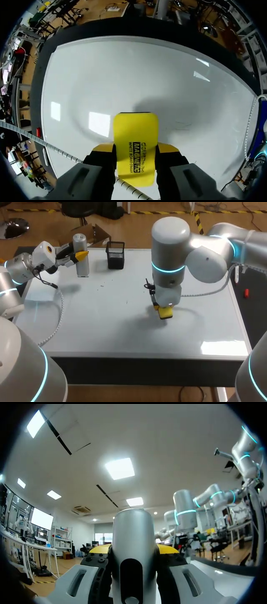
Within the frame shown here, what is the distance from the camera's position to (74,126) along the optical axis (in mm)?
163

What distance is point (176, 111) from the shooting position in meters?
0.144

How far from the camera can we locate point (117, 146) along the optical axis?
8.9 cm

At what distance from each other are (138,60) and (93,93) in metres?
0.101

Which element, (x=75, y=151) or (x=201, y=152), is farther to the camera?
(x=75, y=151)

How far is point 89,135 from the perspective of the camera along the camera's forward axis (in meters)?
0.160

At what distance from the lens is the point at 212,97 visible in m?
0.136

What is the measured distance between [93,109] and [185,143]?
18.7 cm

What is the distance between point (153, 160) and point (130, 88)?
0.112 m

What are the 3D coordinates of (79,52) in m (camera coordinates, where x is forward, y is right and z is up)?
(0.166, -0.125, 0.111)

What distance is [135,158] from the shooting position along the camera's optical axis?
0.087m

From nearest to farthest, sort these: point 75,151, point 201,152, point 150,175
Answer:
1. point 150,175
2. point 201,152
3. point 75,151

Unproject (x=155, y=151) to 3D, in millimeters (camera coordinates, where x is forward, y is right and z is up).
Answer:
(87, 24, -56)

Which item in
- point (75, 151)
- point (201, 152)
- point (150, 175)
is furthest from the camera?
point (75, 151)

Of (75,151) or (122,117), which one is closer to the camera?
(122,117)

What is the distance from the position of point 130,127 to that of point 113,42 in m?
0.164

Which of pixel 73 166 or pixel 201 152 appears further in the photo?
pixel 73 166

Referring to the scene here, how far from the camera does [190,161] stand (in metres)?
0.138

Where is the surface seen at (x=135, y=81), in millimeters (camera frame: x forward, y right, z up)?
(152, 3, 31)

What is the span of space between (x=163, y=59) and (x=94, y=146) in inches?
8.45

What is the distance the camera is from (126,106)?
15.3 cm

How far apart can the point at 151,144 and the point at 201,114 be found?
12.2 centimetres

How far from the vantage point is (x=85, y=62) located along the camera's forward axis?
0.535ft
